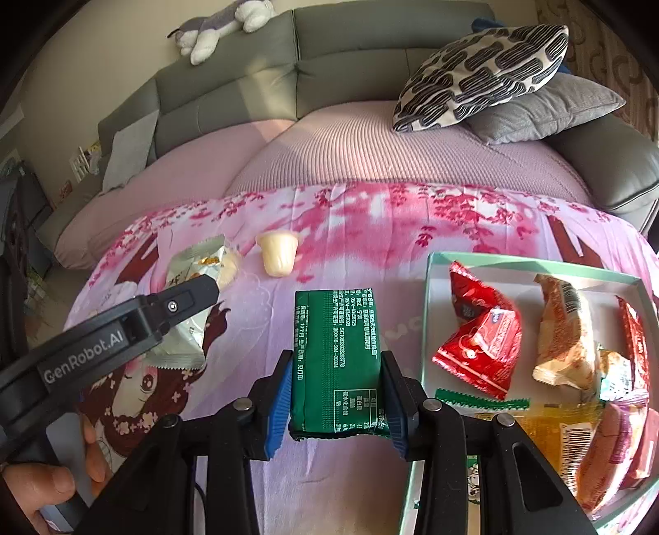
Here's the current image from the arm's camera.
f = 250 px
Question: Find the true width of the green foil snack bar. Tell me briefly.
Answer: 3.8 centimetres wide.

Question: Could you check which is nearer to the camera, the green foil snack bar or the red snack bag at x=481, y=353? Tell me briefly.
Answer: Looks like the green foil snack bar.

